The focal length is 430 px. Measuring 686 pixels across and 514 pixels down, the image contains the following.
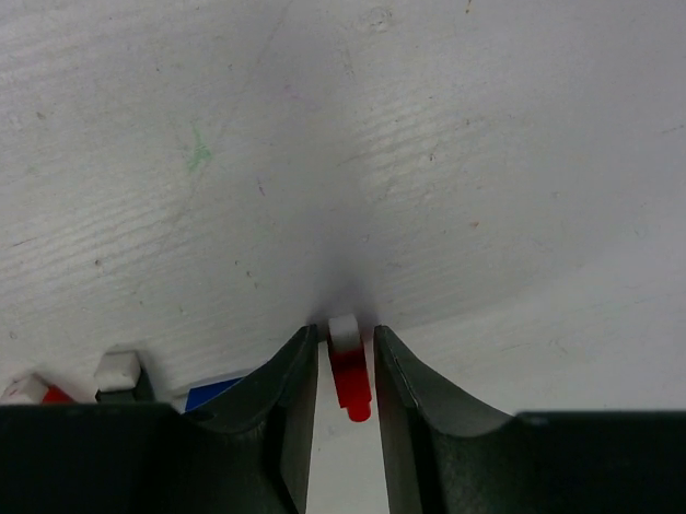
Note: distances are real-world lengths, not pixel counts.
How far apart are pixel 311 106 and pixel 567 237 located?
9.6 cm

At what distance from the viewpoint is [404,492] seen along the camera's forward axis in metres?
0.079

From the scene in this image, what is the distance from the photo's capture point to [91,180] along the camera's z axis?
0.384ft

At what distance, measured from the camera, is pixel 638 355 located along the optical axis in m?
0.177

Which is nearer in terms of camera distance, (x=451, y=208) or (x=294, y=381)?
(x=294, y=381)

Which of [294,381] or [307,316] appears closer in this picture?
[294,381]

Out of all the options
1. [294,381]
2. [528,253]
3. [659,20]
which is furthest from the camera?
[528,253]

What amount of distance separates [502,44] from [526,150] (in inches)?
1.23

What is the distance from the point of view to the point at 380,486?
196 mm

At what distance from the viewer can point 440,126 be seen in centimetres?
12.2

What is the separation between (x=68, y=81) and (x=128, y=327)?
7.4 centimetres

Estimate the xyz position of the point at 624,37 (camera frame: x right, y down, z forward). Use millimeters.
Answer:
(78, -60, 117)

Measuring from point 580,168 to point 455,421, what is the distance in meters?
0.100

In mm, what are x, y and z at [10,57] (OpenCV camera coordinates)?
(-78, -47, 102)

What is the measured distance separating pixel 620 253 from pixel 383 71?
10.7cm

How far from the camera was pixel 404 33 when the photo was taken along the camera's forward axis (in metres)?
0.110

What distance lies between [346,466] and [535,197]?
0.443ft

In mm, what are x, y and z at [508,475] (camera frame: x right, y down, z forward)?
(15, 19, 37)

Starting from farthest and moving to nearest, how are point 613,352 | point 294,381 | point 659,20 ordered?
point 613,352, point 659,20, point 294,381

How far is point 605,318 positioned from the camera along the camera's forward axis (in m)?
0.165

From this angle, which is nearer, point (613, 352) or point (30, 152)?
point (30, 152)

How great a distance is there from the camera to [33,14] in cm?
9.9

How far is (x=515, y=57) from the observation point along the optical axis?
0.116 m
